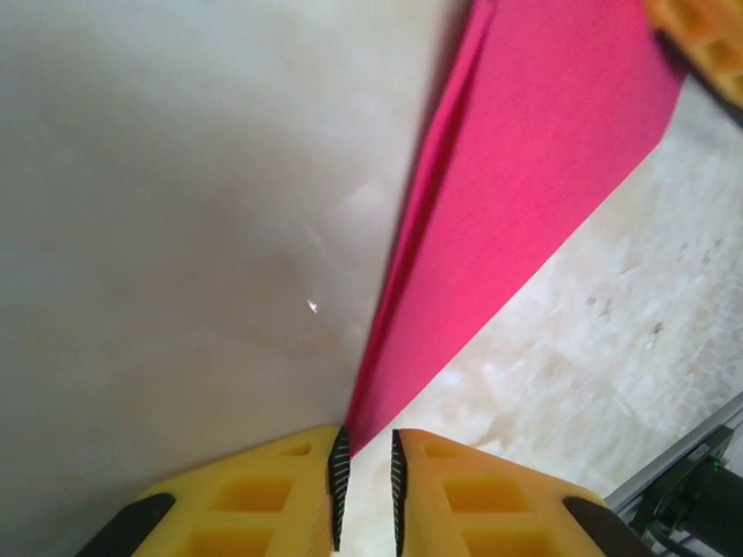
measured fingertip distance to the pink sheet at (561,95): 3.3 inches
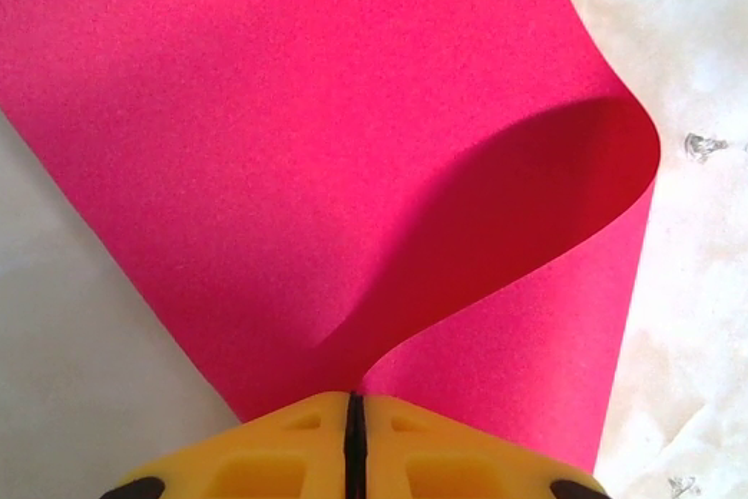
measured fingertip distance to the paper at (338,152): 1.8 inches
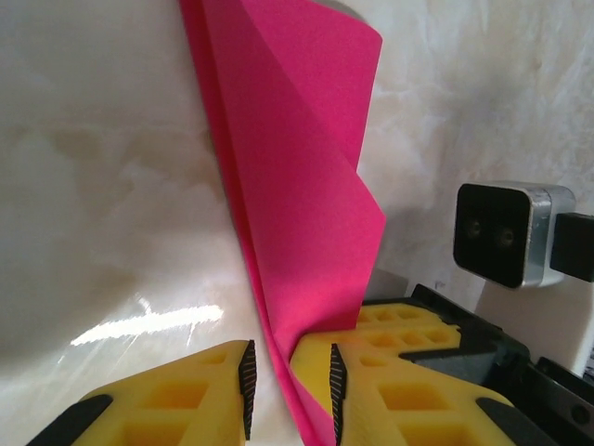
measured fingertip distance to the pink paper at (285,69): 3.3 inches
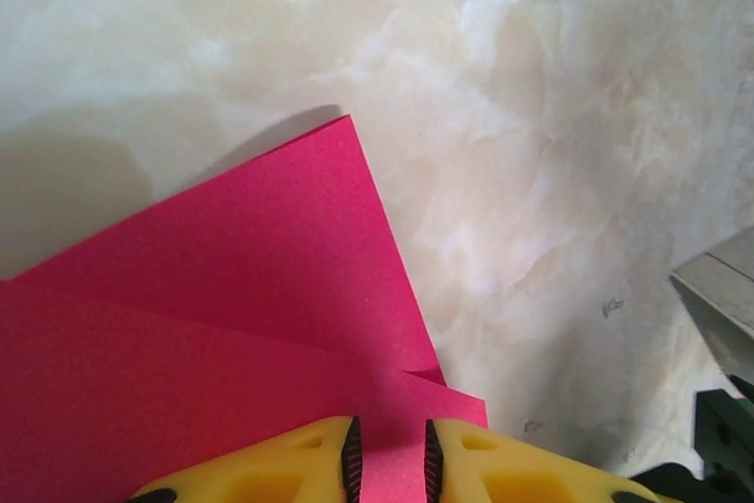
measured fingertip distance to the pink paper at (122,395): 1.9 inches
